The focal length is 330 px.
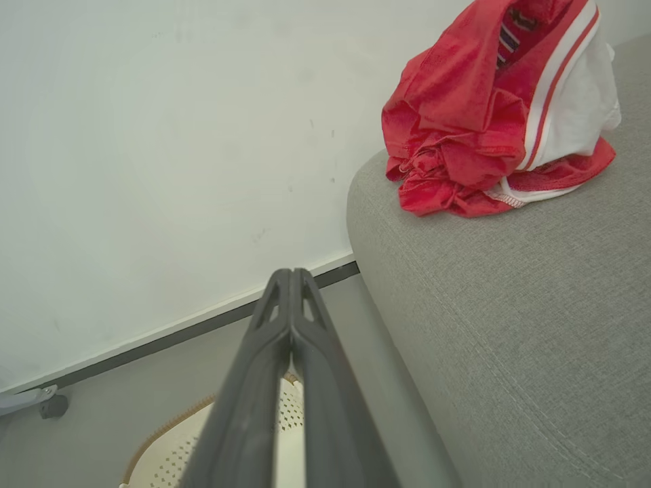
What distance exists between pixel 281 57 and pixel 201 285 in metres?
0.504

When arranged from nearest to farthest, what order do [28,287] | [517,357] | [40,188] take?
[517,357] < [40,188] < [28,287]

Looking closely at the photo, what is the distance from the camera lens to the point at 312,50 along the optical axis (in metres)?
0.571

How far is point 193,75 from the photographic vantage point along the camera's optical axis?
0.557 metres

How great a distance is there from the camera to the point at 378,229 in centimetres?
41.6

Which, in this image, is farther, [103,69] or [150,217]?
[150,217]

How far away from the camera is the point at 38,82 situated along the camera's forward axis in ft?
1.699

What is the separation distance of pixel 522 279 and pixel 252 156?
0.521m

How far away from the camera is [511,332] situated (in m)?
0.233

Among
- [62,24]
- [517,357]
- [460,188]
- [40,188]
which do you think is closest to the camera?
[517,357]

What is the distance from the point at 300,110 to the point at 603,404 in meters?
0.582

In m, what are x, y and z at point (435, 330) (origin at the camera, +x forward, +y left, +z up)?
(0.291, -0.096, -0.076)

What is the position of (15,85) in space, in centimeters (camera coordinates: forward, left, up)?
(51.2, 51.7, 26.9)

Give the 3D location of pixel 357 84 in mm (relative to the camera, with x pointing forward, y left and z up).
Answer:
(608, -55, 282)

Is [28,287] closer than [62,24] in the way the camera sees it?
No

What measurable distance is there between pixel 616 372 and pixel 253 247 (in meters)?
0.644

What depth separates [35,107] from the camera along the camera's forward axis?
533 mm

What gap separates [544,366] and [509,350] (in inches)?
0.92

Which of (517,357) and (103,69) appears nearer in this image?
(517,357)

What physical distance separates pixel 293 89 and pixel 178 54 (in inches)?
7.69

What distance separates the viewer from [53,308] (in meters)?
0.724

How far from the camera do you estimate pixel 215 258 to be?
2.406ft

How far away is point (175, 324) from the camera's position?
80.0 centimetres
